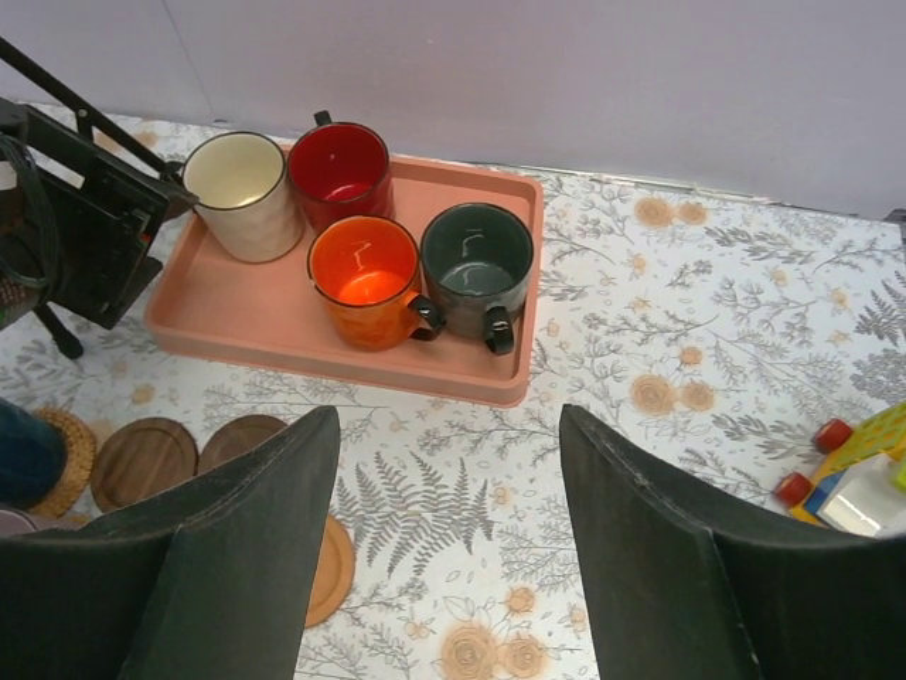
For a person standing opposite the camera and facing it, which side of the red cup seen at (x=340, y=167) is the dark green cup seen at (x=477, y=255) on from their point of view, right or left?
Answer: left
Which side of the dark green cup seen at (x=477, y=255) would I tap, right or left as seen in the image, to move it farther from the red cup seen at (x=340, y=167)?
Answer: left
